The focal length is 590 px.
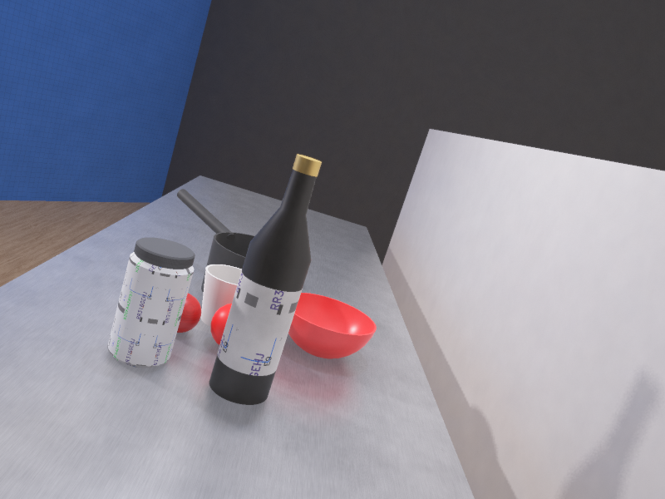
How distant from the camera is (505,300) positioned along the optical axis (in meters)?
1.012

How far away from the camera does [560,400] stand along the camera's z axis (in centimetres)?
75.0

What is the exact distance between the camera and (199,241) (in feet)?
4.316

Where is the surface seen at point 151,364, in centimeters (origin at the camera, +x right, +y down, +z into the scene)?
(-21.9, 14.0, 71.1)

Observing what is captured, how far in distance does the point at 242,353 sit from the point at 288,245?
139mm

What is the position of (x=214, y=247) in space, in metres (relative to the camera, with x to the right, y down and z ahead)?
(-0.200, -0.004, 0.996)

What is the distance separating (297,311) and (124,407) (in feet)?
1.289

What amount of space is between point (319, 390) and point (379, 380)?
130 millimetres

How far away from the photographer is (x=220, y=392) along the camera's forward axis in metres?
0.705

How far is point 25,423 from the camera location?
0.550 m

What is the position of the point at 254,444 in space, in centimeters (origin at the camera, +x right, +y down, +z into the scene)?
(-8.4, 21.0, 63.3)

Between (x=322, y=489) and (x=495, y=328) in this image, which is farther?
(x=495, y=328)

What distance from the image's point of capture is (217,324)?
0.812 metres

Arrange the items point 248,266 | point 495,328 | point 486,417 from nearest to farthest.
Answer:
1. point 248,266
2. point 486,417
3. point 495,328

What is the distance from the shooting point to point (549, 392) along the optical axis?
0.784 meters

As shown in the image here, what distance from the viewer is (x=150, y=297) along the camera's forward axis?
68.3cm

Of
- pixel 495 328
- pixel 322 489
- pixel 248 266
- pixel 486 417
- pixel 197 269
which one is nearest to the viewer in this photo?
pixel 322 489

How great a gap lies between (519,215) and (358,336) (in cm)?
40.5

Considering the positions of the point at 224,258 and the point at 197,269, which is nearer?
the point at 224,258

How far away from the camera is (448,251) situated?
1436 millimetres

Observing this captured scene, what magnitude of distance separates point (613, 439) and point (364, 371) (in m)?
0.379

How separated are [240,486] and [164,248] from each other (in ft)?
0.955

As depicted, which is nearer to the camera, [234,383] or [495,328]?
[234,383]
